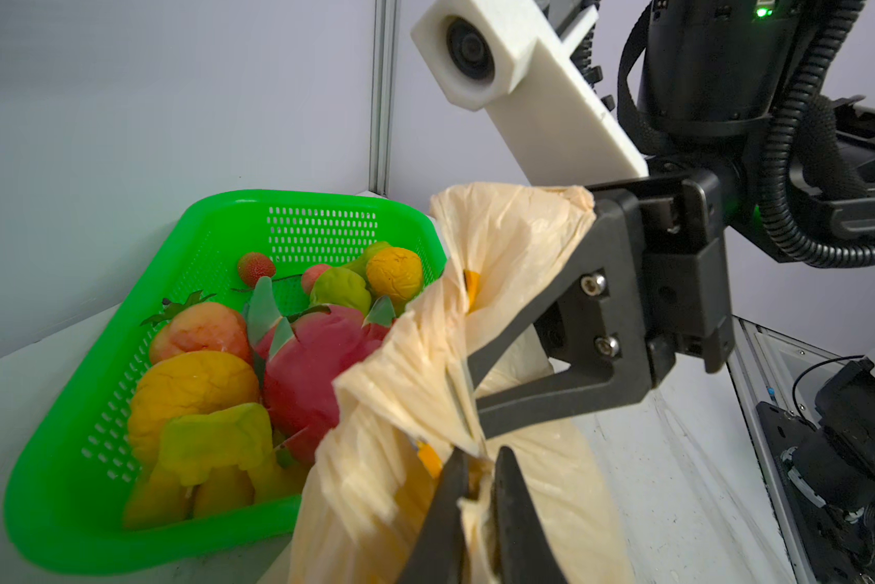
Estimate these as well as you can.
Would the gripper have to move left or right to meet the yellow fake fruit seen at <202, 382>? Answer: left
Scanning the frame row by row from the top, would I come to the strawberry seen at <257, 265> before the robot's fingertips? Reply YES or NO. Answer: YES
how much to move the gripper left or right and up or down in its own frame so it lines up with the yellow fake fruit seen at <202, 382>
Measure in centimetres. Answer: left by 16.5 cm; down by 6.0 cm
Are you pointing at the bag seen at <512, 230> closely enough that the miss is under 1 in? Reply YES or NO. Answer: NO
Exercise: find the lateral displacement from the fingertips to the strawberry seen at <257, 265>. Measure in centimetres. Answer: left by 27.2 cm
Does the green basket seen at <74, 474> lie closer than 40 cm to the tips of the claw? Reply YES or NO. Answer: YES
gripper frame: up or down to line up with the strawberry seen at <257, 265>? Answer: down
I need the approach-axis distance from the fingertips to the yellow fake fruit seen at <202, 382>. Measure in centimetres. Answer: 9.7 cm
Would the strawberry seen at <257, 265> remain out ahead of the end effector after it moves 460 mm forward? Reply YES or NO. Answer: NO
